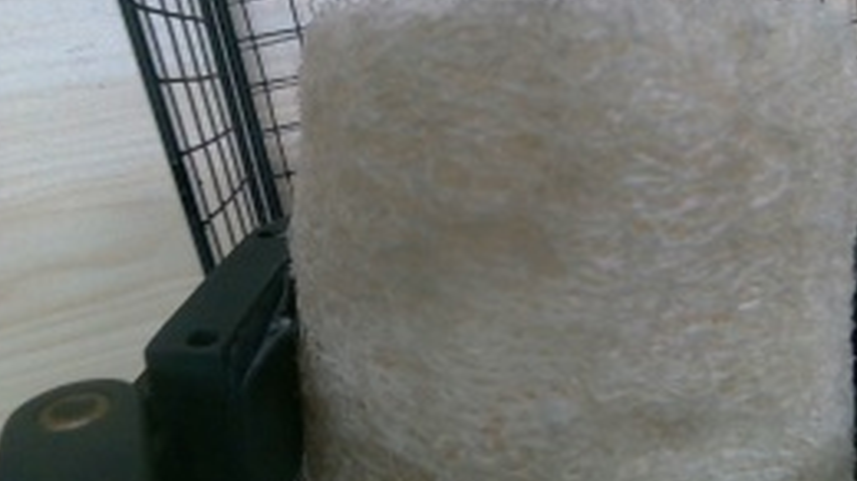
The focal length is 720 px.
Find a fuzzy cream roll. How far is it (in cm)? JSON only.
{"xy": [578, 182], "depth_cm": 6.1}
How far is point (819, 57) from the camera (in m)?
0.06
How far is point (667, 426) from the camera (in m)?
0.07
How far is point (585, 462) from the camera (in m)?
0.07
